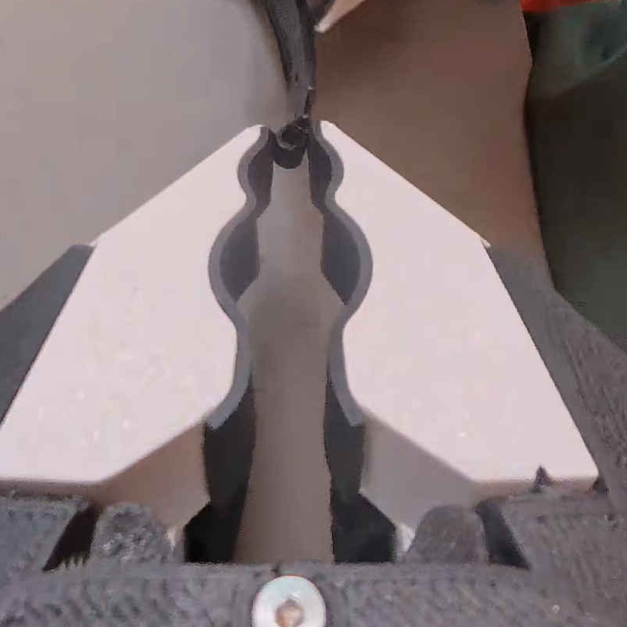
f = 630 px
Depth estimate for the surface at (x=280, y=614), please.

About 0.058 m

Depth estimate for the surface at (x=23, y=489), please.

About 0.068 m

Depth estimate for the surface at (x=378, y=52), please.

About 0.237 m

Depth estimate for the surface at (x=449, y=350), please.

About 0.082 m

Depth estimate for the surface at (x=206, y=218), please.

About 0.100 m

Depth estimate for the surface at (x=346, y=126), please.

About 0.217 m

